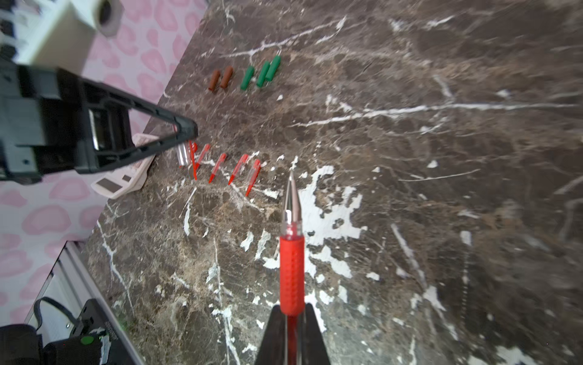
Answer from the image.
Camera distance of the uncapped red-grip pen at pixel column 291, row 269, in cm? 7.8 centimetres
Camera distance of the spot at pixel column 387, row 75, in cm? 25.8 centimetres
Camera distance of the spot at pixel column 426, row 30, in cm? 25.3 centimetres
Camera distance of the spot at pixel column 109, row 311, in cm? 35.8 centimetres
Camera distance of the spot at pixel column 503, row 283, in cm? 16.0 centimetres
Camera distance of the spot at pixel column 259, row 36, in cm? 40.8 centimetres
